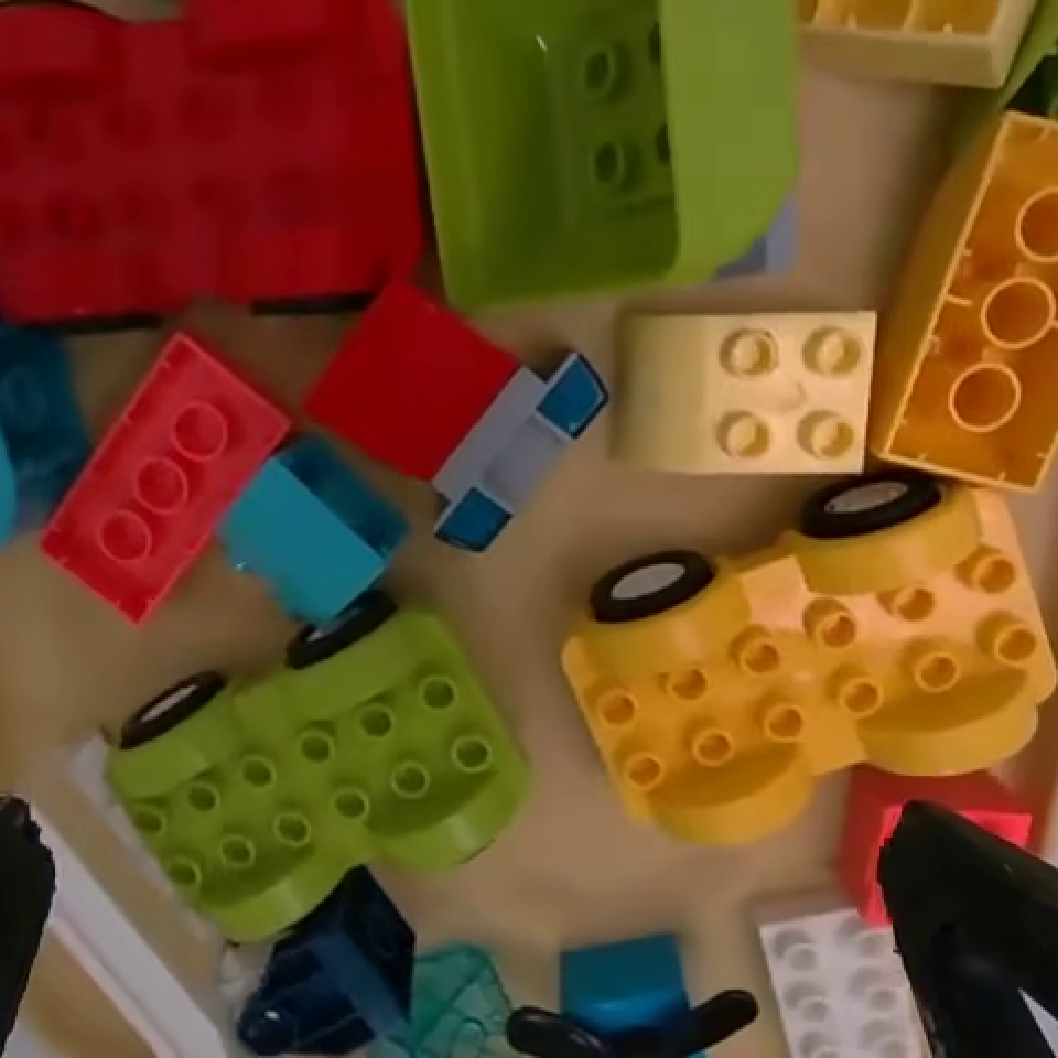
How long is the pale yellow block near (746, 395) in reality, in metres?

That's around 0.050 m.

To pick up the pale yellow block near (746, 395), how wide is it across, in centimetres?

Close to 3.1 cm.

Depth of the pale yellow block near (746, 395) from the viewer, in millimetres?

The depth is 171 mm.

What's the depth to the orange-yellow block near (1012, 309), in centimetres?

Somewhere near 16.2 cm.

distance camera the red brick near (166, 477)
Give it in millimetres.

Somewhere near 197 mm.

